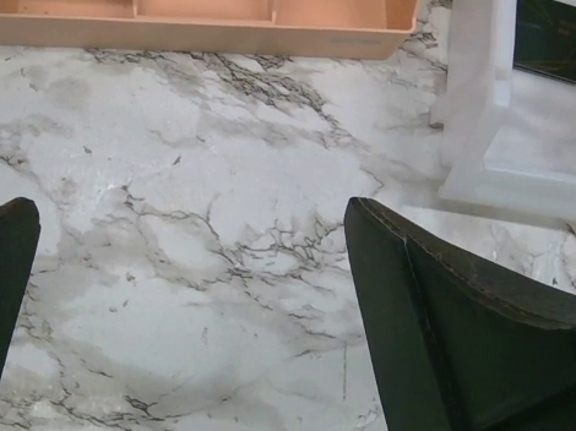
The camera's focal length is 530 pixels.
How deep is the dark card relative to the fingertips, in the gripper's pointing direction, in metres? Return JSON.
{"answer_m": 0.201}

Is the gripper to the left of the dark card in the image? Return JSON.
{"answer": true}

